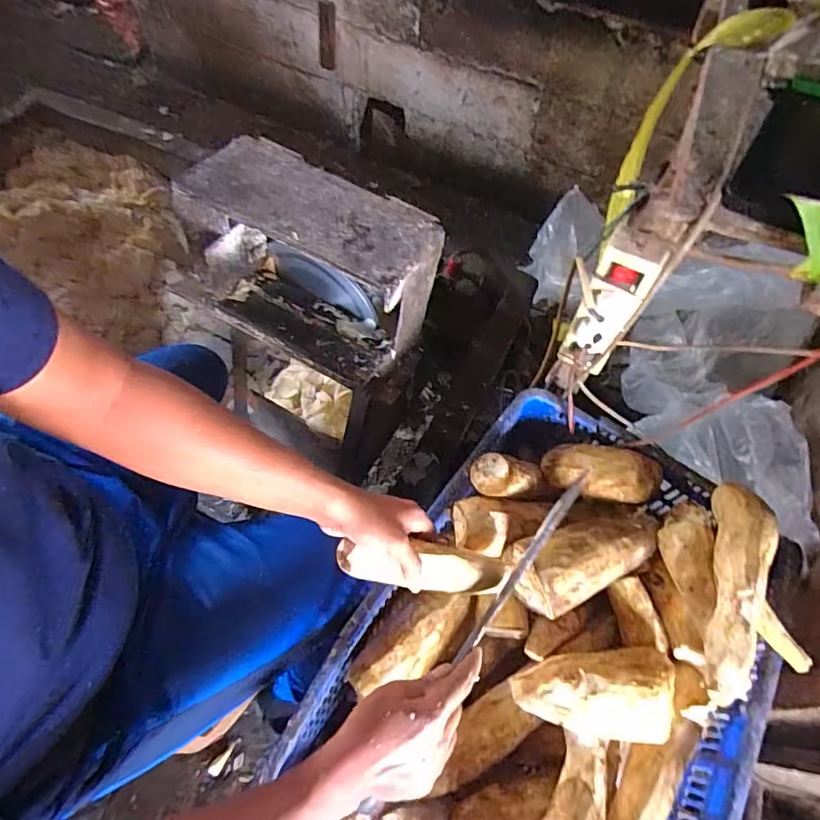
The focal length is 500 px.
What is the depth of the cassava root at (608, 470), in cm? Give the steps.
Opposite edges: (540, 462), (661, 481)
Actual span: about 16.9 cm
Apparent span = sqrt((661 - 540)^2 + (481 - 462)^2) = 122 px
Depth = focal length * actual span / apparent span = 500 * 16.9 / 122 = 69.3 cm
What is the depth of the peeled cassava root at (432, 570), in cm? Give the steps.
Opposite edges: (337, 547), (500, 584)
Actual span: about 18.1 cm
Apparent span = sqrt((500 - 337)^2 + (584 - 547)^2) = 167 px
Depth = focal length * actual span / apparent span = 500 * 18.1 / 167 = 54.2 cm
